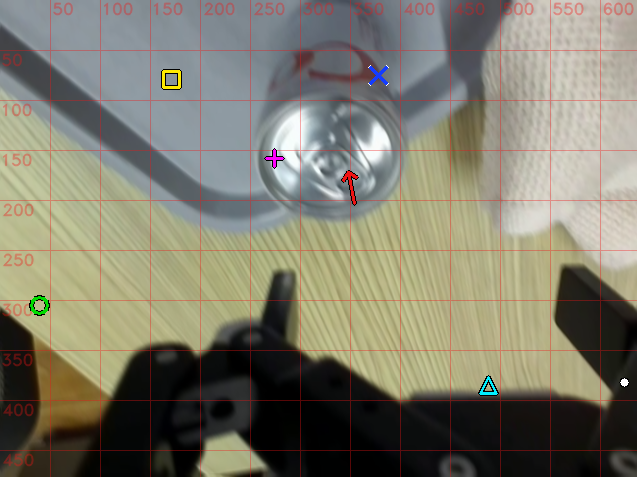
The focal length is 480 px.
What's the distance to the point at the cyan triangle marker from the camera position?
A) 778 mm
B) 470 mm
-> B) 470 mm
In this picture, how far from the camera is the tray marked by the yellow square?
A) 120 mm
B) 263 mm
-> B) 263 mm
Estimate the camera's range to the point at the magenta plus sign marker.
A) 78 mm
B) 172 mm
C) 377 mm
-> B) 172 mm
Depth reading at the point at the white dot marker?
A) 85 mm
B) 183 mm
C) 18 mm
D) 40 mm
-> A) 85 mm
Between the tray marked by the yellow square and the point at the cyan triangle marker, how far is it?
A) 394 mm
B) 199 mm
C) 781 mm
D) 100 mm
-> A) 394 mm
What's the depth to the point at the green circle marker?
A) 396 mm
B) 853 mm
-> A) 396 mm
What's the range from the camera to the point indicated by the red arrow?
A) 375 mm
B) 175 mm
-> B) 175 mm
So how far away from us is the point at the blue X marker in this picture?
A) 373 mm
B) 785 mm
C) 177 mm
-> C) 177 mm
